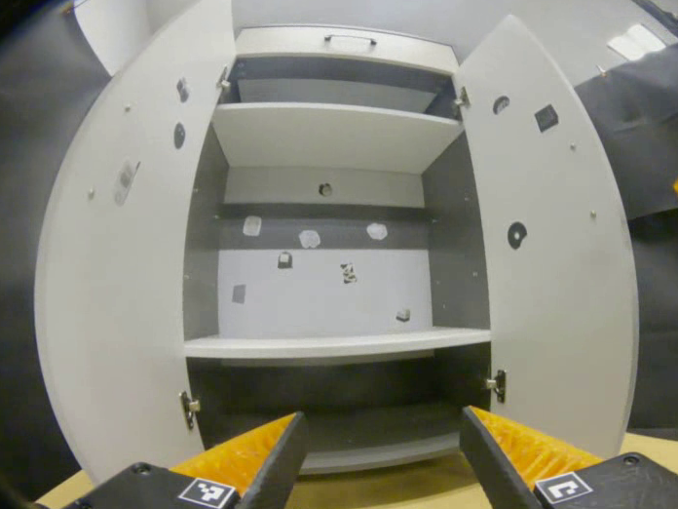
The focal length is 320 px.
Query: Which object, the surface at 248,193 or the surface at 203,272, has more distance to the camera?
Result: surface at 248,193
Query: Give the depth of the surface at 433,172 relative to the camera. Answer in cm. A rough figure will do. Digits only.
Result: 68
Query: Would you say the surface at 583,241 is behind the surface at 545,453, depth-wise, from the camera's view? Write 1 for yes and 0 for no.
Result: 1
Query: Nearer to camera: the surface at 433,136, or the surface at 273,168?
Result: surface at 433,136
Query: What is the Euclidean distance between the surface at 203,272 and the surface at 433,172 in cm? A rough figure will do. Digits only.
Result: 54
